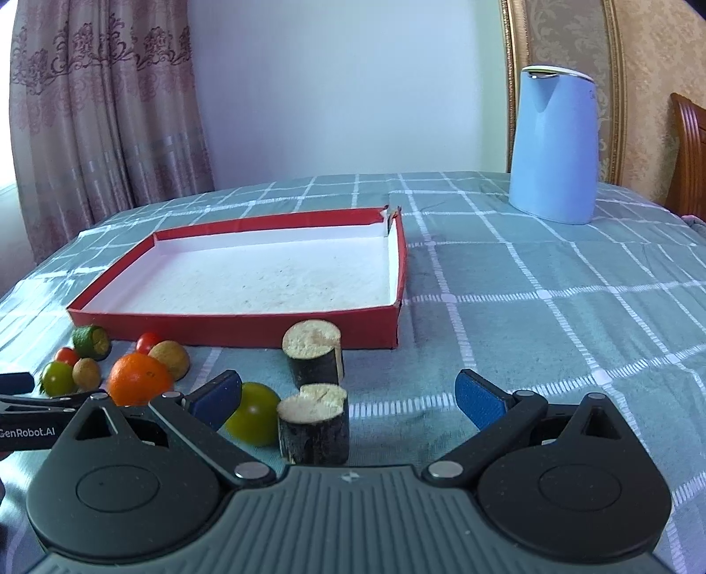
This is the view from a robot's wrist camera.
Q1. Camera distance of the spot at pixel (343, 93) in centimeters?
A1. 100.5 centimetres.

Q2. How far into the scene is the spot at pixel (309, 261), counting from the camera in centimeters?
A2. 33.5 centimetres.

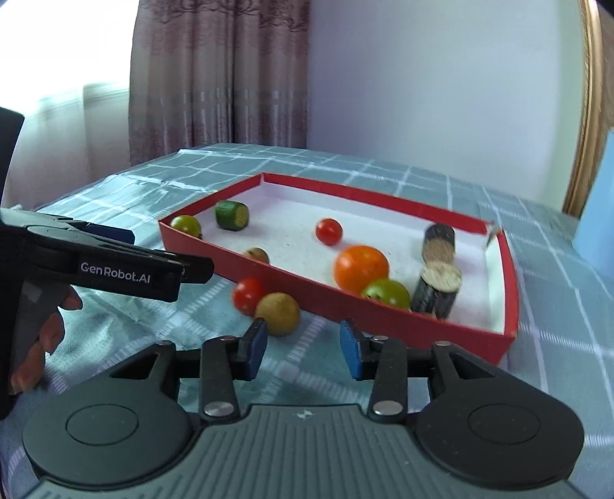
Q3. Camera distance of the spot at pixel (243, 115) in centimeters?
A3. 104.1 centimetres.

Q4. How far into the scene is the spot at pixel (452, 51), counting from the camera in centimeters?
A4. 76.4 centimetres.

